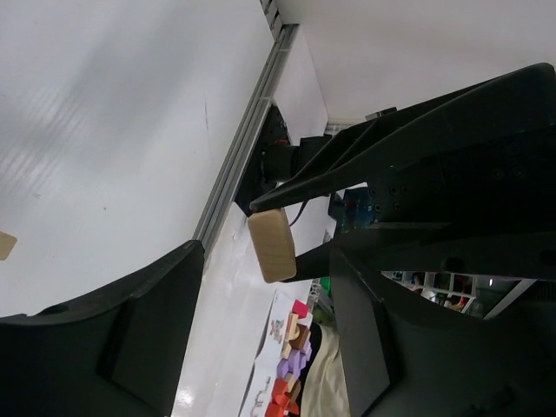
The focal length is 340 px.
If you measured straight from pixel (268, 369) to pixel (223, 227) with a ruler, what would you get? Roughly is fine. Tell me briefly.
Just about 391 mm.
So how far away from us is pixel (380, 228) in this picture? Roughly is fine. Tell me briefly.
Roughly 174 mm.
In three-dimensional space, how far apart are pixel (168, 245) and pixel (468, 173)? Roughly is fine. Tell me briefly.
Close to 337 mm.
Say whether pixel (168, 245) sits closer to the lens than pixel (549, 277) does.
No
